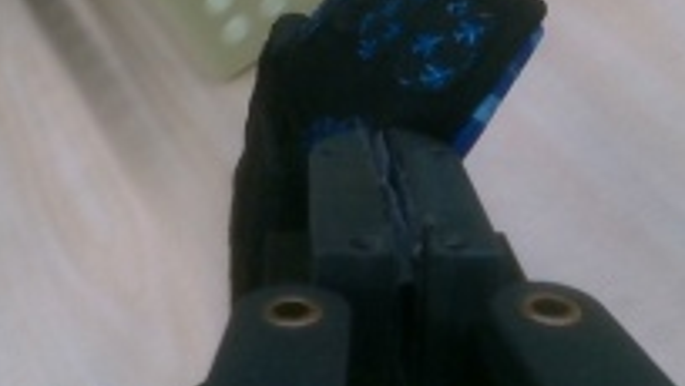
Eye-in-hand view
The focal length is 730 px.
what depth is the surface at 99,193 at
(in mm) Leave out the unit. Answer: 244
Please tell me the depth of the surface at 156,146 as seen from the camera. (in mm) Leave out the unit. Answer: 248
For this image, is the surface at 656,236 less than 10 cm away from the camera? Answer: No
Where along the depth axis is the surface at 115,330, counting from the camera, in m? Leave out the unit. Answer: 0.221
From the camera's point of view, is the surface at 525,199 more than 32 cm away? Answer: No
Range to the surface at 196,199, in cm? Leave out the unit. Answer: 23.5
